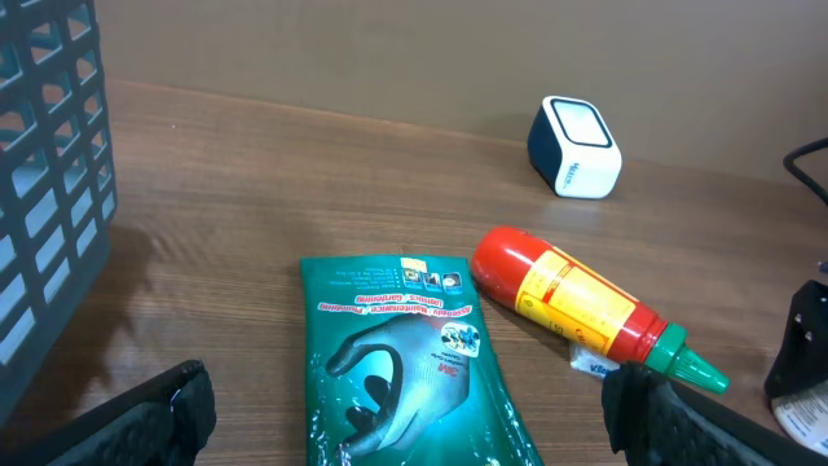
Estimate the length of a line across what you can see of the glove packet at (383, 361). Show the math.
Real size: about 12.5 cm
Edges: (307, 364), (495, 359)
Size in the image = sqrt((495 - 307)^2 + (364 - 359)^2) = 188 px
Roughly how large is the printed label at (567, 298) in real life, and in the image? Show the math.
Real size: about 7.2 cm
Edges: (528, 274), (619, 330)
Size in the image = sqrt((619 - 528)^2 + (330 - 274)^2) = 107 px
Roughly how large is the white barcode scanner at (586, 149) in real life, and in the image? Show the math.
Real size: about 11.9 cm
Edges: (527, 142), (620, 153)
Size in the image = sqrt((620 - 527)^2 + (153 - 142)^2) = 94 px
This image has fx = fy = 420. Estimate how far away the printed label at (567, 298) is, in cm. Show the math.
Distance from the camera = focal length * real size / size in the image = 420 * 7.2 / 107 = 28.3 cm
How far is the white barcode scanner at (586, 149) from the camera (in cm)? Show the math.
Distance from the camera = focal length * real size / size in the image = 420 * 11.9 / 94 = 53.2 cm
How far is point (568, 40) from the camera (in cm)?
56.2
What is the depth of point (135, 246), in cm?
32.2
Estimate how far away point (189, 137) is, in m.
0.464
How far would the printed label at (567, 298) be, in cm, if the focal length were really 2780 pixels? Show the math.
Distance from the camera = focal length * real size / size in the image = 2780 * 7.2 / 107 = 187.1 cm
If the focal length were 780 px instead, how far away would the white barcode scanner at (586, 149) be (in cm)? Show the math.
Distance from the camera = focal length * real size / size in the image = 780 * 11.9 / 94 = 98.7 cm
